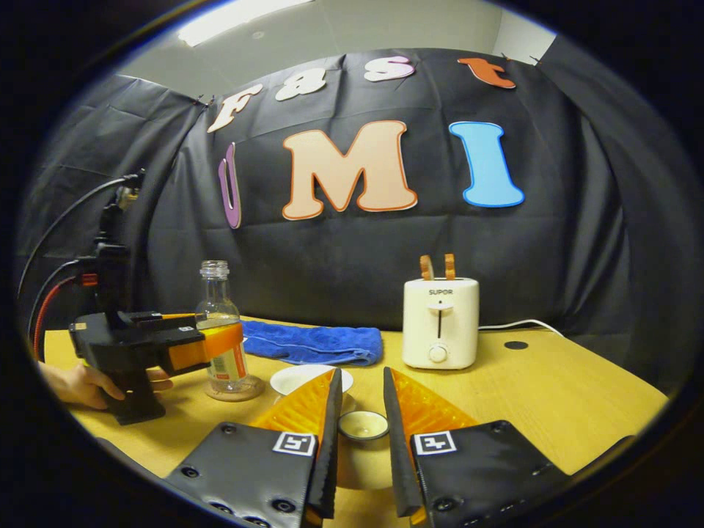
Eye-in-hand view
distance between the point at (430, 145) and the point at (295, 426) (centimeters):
70
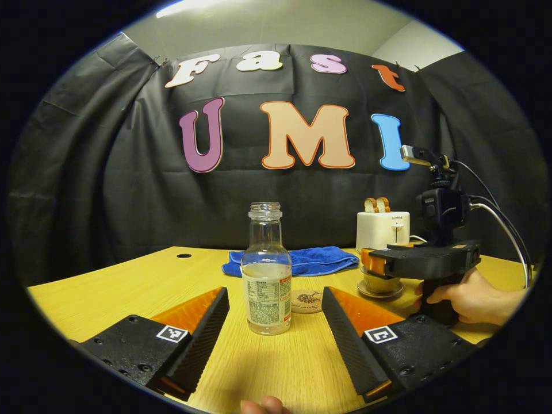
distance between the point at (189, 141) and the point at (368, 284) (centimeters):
72
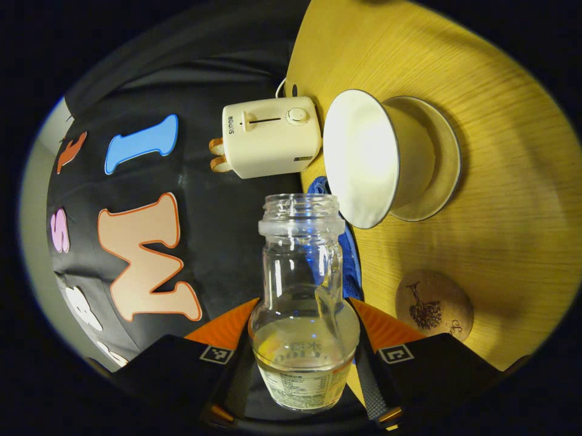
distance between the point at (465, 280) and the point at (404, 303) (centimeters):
9
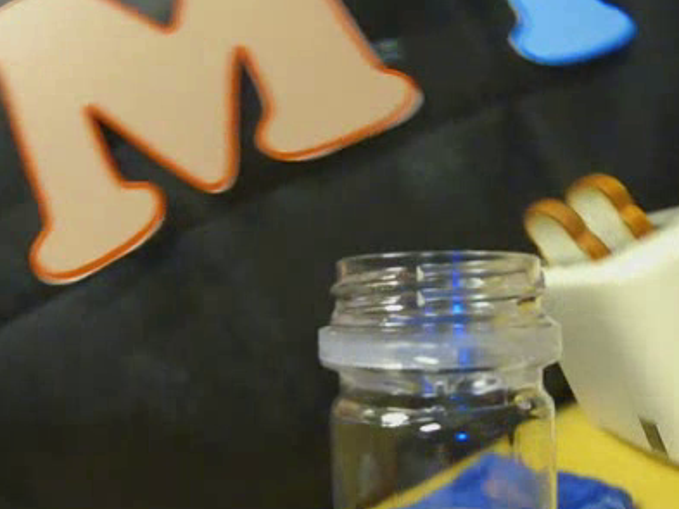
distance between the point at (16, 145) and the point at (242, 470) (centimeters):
36
